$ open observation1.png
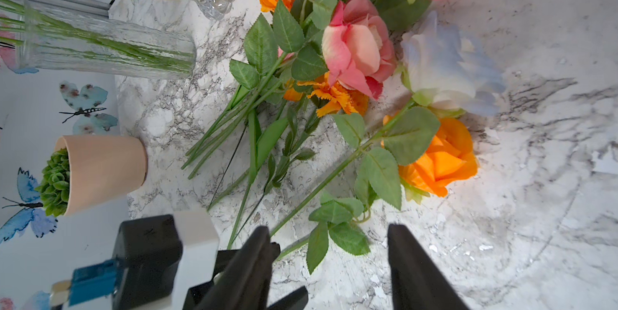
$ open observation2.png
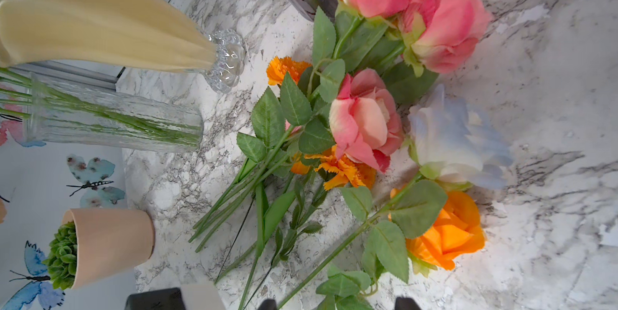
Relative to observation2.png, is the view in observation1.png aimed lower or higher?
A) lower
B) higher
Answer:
A)
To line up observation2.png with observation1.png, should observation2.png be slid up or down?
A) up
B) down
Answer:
A)
